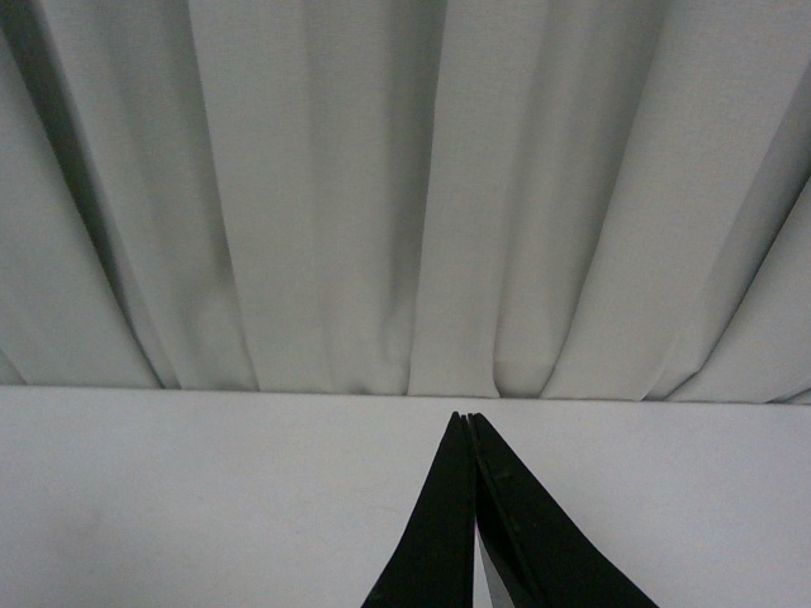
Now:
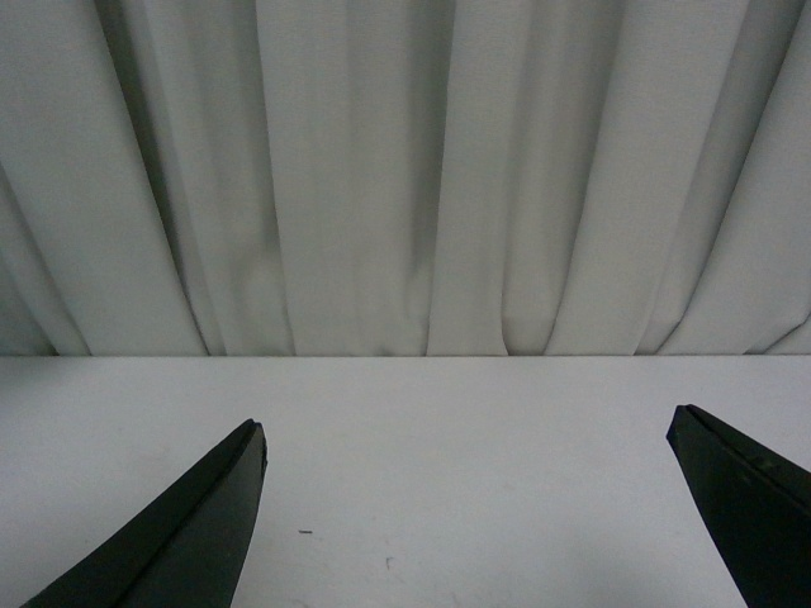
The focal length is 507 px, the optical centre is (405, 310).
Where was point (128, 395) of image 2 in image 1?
[62, 438]
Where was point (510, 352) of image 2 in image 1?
[502, 394]
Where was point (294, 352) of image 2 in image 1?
[257, 387]
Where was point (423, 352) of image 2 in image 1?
[404, 392]
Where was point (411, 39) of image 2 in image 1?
[390, 39]
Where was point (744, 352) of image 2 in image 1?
[766, 401]
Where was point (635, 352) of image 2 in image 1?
[643, 398]
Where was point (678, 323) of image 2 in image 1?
[695, 371]
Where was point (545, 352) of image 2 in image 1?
[542, 395]
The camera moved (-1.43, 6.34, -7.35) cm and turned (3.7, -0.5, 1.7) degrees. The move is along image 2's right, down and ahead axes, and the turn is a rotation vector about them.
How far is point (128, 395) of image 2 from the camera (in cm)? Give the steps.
In image 1: (62, 438)
Lens distortion: small
Corrected for the turn = (62, 438) rotated by (-3.7, 0.5, -1.7) degrees = (66, 483)
Parallax in y = 483 - 395 = 88 px
Pixels from centre = 483 - 310 = 173 px
Depth = (focal length * move down - pixels from centre * move ahead) / parallax = (507 * 6.34 - 173 * (-7.35)) / 88 = (3214.38 - (-1271.55)) / 88 = 4485.93 / 88 = 51.0 cm
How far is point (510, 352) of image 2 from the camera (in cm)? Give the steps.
In image 1: (502, 394)
Lens distortion: small
Corrected for the turn = (502, 394) rotated by (-3.7, 0.5, -1.7) degrees = (511, 425)
Parallax in y = 425 - 352 = 73 px
Pixels from centre = 425 - 310 = 115 px
Depth = (focal length * move down - pixels from centre * move ahead) / parallax = (507 * 6.34 - 115 * (-7.35)) / 73 = (3214.38 - (-845.25)) / 73 = 4059.63 / 73 = 55.6 cm
